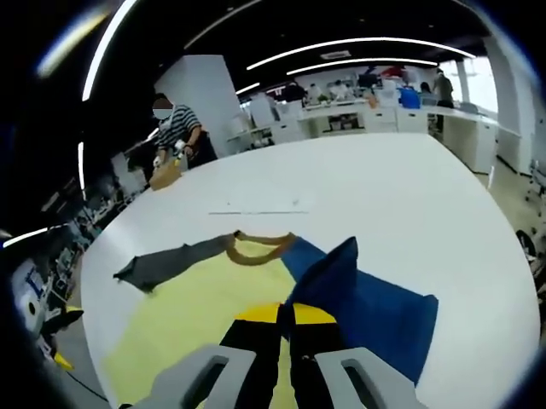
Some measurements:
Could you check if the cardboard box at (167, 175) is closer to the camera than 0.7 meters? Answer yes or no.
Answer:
no
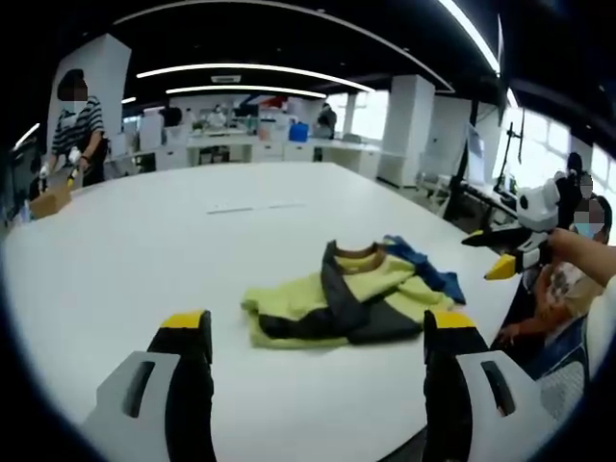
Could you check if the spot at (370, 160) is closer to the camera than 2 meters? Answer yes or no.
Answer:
no
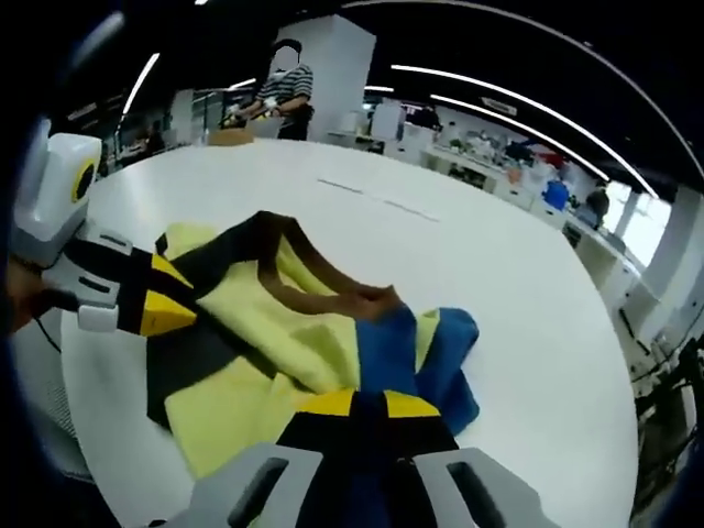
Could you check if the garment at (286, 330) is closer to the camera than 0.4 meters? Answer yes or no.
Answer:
yes
